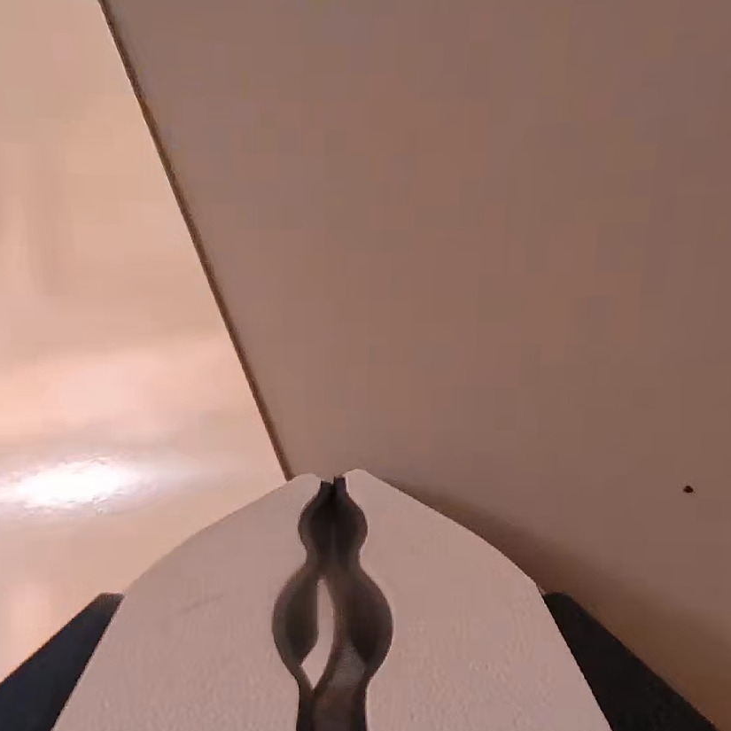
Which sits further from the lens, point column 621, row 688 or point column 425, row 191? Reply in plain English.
The farther one is point column 425, row 191.
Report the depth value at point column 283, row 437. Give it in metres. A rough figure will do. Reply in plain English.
It's about 0.15 metres away.
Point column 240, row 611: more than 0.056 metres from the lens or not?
yes
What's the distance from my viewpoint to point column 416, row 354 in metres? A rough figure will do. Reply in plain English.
0.15 metres or so.
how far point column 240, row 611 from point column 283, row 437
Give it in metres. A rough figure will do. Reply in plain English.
0.06 metres
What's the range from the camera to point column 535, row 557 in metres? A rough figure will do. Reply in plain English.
Estimated at 0.14 metres.
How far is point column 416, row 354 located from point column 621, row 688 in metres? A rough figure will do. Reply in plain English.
Looks like 0.08 metres.
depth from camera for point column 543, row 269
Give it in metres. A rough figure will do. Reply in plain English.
Point column 543, row 269 sits about 0.15 metres away.
